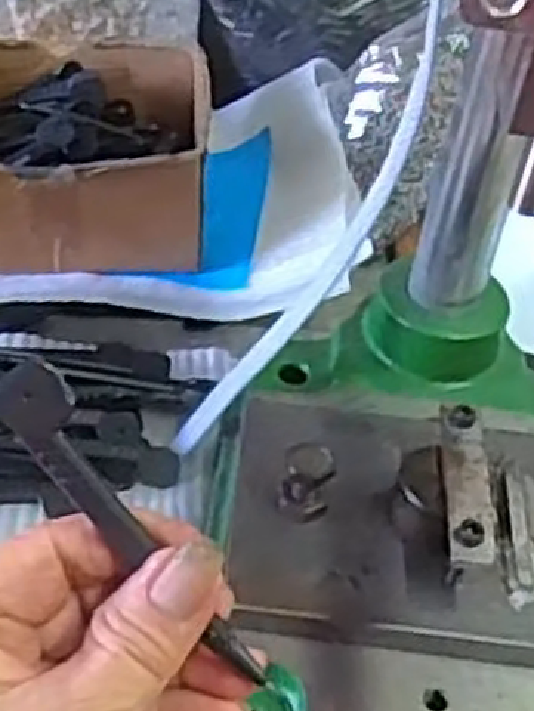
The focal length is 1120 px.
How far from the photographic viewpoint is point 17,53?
23.07 inches

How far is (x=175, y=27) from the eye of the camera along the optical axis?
63.2cm

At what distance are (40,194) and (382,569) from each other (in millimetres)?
234

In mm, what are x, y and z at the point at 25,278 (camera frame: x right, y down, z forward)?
(-116, -37, 534)

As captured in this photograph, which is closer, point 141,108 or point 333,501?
point 333,501

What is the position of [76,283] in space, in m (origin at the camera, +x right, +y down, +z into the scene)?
(-0.092, -0.035, 0.533)

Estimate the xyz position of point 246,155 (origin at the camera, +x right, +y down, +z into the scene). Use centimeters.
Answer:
(-1.1, -10.8, 60.6)

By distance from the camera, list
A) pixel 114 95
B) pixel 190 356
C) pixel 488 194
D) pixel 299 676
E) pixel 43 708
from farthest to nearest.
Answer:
1. pixel 114 95
2. pixel 190 356
3. pixel 488 194
4. pixel 299 676
5. pixel 43 708

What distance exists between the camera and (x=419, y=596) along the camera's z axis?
38.7 centimetres

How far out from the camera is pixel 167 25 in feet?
2.069

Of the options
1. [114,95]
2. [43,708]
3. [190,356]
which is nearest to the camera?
[43,708]

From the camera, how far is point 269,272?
1.786 feet

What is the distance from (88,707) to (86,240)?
12.68 inches

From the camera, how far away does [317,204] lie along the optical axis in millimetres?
567

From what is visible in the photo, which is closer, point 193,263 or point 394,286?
point 394,286

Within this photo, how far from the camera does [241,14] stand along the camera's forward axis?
0.616 metres

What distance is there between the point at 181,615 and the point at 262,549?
13.8 centimetres

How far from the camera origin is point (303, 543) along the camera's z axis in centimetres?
39.6

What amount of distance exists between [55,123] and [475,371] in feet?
0.760

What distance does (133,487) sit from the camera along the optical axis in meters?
0.461

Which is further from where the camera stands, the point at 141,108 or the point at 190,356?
the point at 141,108

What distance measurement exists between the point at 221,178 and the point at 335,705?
1.030 feet

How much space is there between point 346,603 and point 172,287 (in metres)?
0.206
